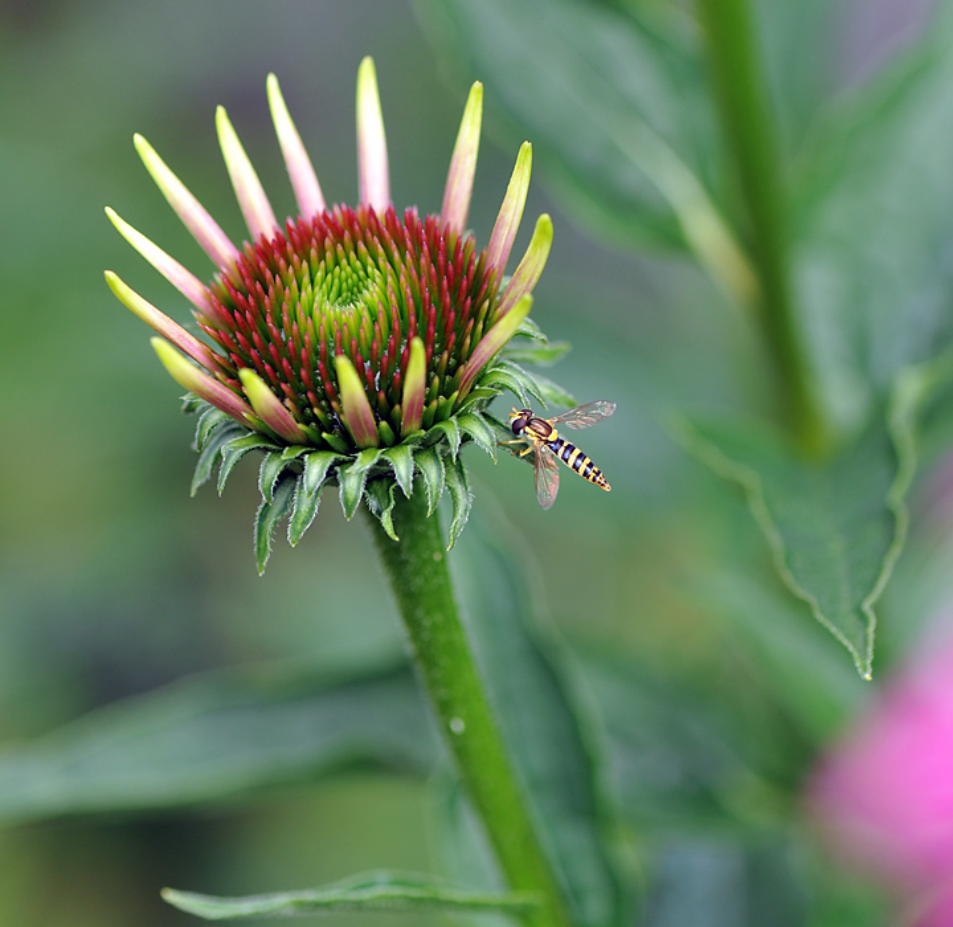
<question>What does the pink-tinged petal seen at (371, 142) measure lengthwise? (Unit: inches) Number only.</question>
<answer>0.5</answer>
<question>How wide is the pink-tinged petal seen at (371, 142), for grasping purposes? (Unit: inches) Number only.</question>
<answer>0.1</answer>
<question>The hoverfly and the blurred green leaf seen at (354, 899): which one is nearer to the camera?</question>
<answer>blurred green leaf</answer>
